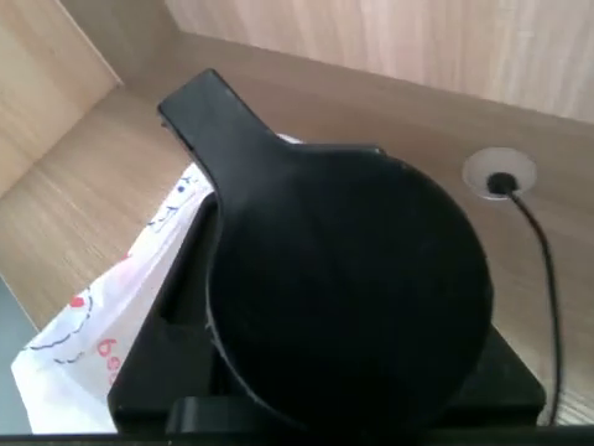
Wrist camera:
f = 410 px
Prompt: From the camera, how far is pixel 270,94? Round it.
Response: 0.55 metres

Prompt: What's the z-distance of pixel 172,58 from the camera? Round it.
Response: 0.69 metres

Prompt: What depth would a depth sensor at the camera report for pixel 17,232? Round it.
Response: 0.54 metres

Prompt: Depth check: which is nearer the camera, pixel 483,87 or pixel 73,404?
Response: pixel 73,404

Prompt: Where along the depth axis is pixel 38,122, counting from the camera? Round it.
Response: 0.59 metres

